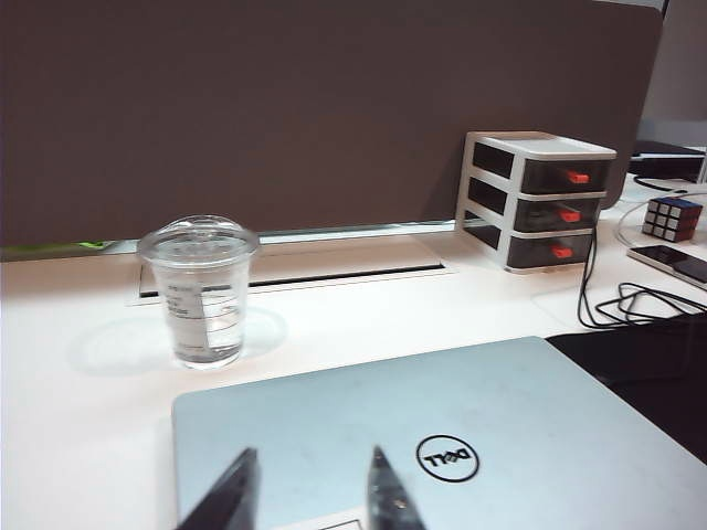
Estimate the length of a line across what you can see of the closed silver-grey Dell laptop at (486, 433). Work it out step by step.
Physical size ≈ 33.3 cm
Opposite edges: (173, 433), (664, 433)
Apparent size = 664 - 173 = 491 px
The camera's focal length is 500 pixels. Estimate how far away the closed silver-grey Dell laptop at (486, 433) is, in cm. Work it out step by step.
Distance from the camera = focal length · physical size / apparent size = 500 · 33.3 / 491 = 33.9 cm
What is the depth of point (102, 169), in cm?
58.8
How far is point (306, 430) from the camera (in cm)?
33.3
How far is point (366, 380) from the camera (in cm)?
38.8
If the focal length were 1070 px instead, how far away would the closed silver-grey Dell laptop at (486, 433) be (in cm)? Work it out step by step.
Distance from the camera = focal length · physical size / apparent size = 1070 · 33.3 / 491 = 72.6 cm
